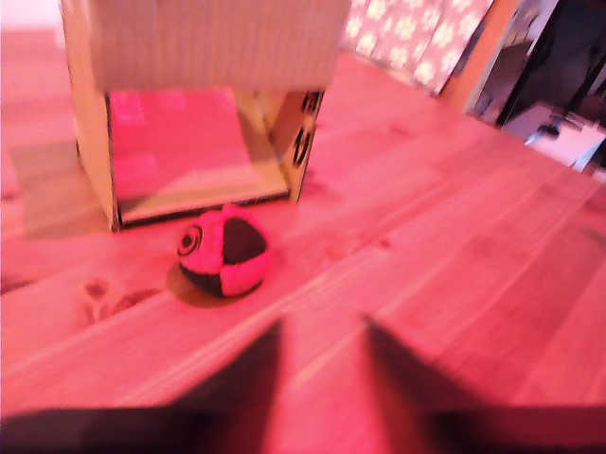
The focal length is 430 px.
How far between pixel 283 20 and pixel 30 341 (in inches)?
8.57

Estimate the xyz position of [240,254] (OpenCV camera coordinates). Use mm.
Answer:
(-39, 14, 254)

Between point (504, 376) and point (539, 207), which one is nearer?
point (504, 376)

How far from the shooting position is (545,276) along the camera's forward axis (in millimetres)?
351

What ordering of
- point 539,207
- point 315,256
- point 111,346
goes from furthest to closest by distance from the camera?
point 539,207 > point 315,256 > point 111,346

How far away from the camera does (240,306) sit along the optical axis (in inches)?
10.42

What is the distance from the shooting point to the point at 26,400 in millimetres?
198

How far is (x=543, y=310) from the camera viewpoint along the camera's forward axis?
1.046 feet

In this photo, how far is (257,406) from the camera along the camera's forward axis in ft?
0.273

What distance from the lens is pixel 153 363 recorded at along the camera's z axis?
0.737 feet

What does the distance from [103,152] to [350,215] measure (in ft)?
0.636

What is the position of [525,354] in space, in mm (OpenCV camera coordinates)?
(145, 81, 282)

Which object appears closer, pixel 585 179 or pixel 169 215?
pixel 169 215

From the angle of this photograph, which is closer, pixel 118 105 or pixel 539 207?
pixel 118 105

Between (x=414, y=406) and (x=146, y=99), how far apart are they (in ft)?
1.015

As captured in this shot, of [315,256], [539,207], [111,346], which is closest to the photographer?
[111,346]

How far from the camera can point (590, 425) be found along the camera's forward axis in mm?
54

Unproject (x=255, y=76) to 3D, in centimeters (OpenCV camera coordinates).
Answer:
(-3.0, -9.1, 25.2)

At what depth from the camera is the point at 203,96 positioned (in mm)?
343

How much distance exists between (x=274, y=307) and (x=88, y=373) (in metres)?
0.106

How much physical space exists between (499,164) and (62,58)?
51.3 cm

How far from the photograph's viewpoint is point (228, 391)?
0.083 m

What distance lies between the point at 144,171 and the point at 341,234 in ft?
0.506
